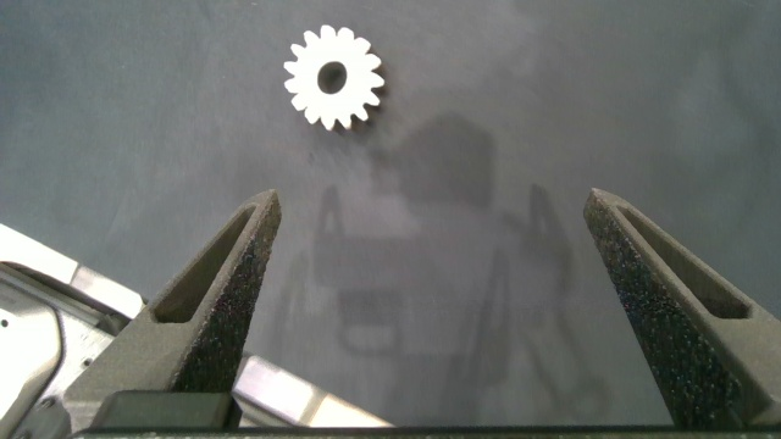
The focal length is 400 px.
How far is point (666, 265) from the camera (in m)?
0.090
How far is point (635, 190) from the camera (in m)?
0.189
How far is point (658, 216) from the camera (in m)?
0.190
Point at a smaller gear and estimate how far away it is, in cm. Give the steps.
Location: (333, 78)
Endpoints: (301, 110), (368, 43)
Apparent size = √((368 - 301)² + (110 - 43)²) = 95 px
Real size ≈ 4.0 cm
Depth = focal length · real size / apparent size = 400 · 4.0 / 95 = 16.8 cm
